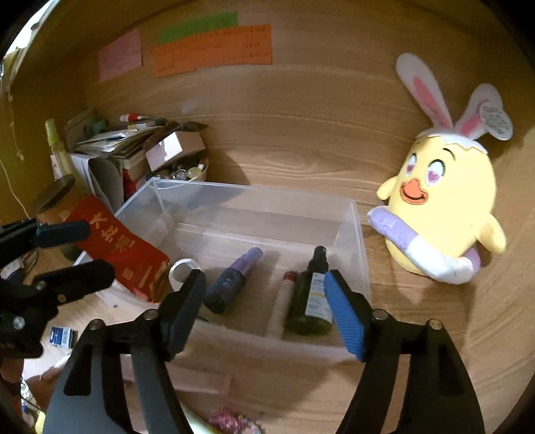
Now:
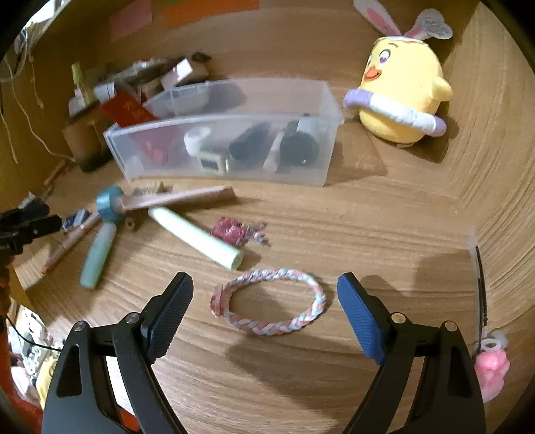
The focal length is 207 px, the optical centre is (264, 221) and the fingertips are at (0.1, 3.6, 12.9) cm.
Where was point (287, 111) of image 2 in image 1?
[297, 239]
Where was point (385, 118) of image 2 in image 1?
[419, 267]
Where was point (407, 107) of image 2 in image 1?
[449, 261]
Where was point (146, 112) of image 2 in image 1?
[121, 227]
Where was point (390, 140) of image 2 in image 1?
[415, 273]
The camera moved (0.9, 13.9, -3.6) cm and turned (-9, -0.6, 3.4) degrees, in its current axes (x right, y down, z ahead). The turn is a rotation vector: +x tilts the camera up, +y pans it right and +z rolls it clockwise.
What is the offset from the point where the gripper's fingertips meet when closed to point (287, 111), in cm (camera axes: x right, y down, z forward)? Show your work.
Same point in image 1: (297, 239)
Lens distortion: too large to triangulate
Estimated depth ≈ 28.5 cm
Right of the camera ≈ 3.6 cm
Down from the camera ≈ -17.1 cm
From the fingertips = (right, down, depth) - fingertips = (3.6, -17.1, 28.5) - (0.1, 3.6, 12.9) = (3.5, -20.7, 15.6) cm
Is that point where the fingertips would close? no
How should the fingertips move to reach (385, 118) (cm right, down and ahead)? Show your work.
Same point in image 1: (419, 267)
Lens distortion: too large to triangulate
Estimated depth ≈ 20.0 cm
Right of the camera ≈ 15.1 cm
Down from the camera ≈ -12.9 cm
From the fingertips = (right, down, depth) - fingertips = (15.1, -12.9, 20.0) - (0.1, 3.6, 12.9) = (15.0, -16.5, 7.1) cm
Is that point where the fingertips would close? no
